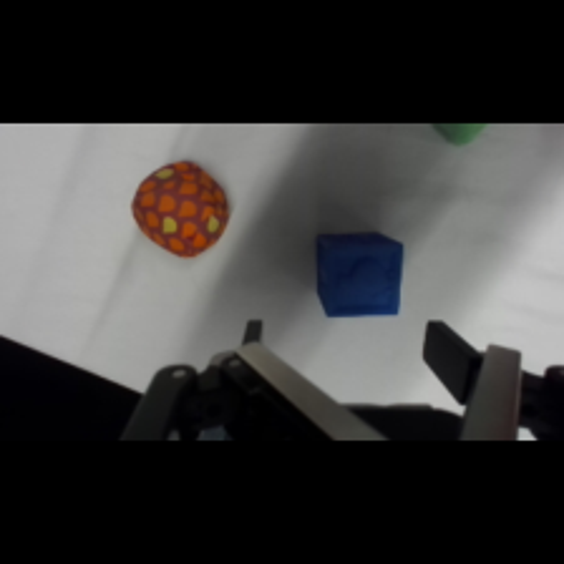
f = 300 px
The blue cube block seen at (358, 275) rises 5.3 cm from the table.
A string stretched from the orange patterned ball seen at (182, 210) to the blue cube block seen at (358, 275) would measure 13.4 cm.
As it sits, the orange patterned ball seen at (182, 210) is 5.5 cm tall.
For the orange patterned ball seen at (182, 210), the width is 5.8 cm.
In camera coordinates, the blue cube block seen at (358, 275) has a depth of 22.8 cm.
